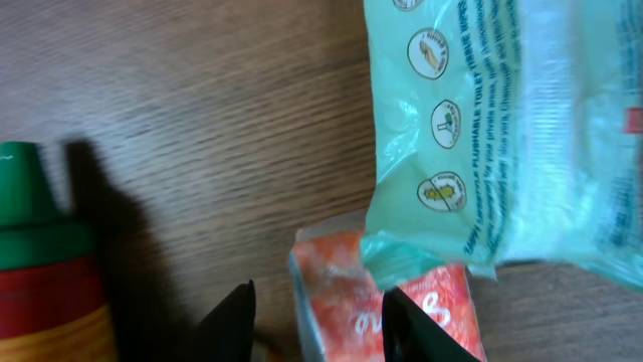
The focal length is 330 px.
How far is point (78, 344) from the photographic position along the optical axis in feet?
0.368

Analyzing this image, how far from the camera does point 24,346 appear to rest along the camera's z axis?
102 millimetres

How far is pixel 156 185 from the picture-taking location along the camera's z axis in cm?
13.4

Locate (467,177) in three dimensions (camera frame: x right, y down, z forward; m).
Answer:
(0.035, -0.001, 0.076)

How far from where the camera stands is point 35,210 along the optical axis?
11.2 cm

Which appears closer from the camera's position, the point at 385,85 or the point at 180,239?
the point at 385,85

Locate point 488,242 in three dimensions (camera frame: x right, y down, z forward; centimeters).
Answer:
(3.8, 1.4, 7.2)

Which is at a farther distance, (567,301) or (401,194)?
(567,301)

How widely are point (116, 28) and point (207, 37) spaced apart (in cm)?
3.7

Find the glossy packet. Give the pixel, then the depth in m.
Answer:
[503,131], 0.069 m

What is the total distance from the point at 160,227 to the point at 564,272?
164 mm

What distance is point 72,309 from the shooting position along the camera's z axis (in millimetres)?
112

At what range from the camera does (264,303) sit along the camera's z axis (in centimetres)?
13.9

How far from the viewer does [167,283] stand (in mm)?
141

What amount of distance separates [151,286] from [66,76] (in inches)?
3.66

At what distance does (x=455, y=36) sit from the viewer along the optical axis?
0.076 meters

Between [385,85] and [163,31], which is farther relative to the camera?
[163,31]
